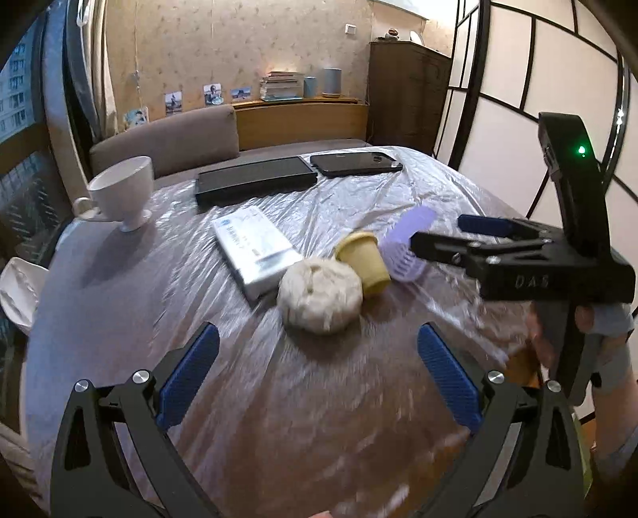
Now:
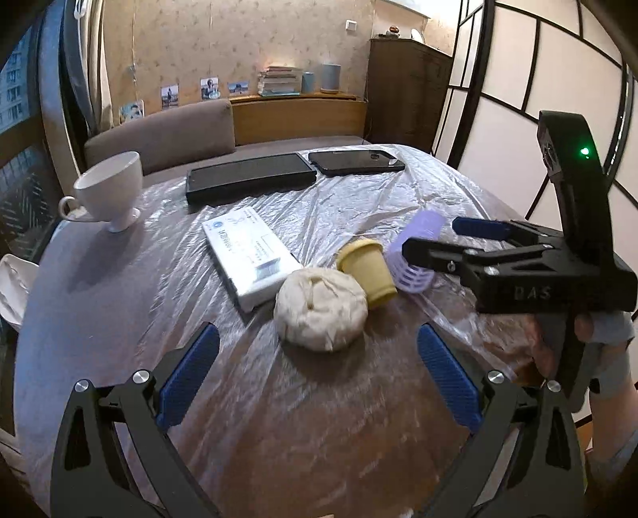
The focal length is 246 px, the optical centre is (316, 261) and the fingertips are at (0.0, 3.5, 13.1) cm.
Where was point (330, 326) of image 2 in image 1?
[328, 309]
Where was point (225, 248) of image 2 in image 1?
[232, 243]
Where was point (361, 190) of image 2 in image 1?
[359, 190]
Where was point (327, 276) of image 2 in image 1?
[326, 266]
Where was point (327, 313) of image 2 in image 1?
[325, 297]
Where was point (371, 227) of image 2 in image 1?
[368, 223]
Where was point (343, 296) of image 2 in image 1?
[340, 282]
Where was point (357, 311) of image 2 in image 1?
[352, 296]
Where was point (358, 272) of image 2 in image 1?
[354, 262]
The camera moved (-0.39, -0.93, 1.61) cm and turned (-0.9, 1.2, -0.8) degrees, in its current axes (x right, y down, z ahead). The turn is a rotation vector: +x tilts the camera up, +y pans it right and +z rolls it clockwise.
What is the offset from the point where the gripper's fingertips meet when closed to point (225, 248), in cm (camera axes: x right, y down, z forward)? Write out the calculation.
Match in image 1: (232, 243)
Lens distortion: too large to triangulate
Depth: about 17.7 cm
Right of the camera: about -6.9 cm
Down from the camera: about -1.0 cm
Offset = (right, down, depth) - fingertips = (-6.9, -1.0, 17.7) - (0.0, 3.5, 13.1) = (-6.9, -4.5, 4.6) cm
Would the fingertips close on that exact spot? no
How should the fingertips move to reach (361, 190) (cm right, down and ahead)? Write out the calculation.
Match in image 1: (359, 190)
Lens distortion: small
Corrected for the turn = (359, 190) rotated by (0.9, -1.2, 0.8) degrees = (355, 187)
Parallax in x = 355 - 361 = -6 px, too small to triangulate
Depth: about 28.6 cm
Right of the camera: about 5.4 cm
Down from the camera: about -8.6 cm
Offset = (right, down, depth) - fingertips = (5.4, -8.6, 28.6) - (0.0, 3.5, 13.1) = (5.4, -12.1, 15.5) cm
Would the fingertips close on that exact spot? no
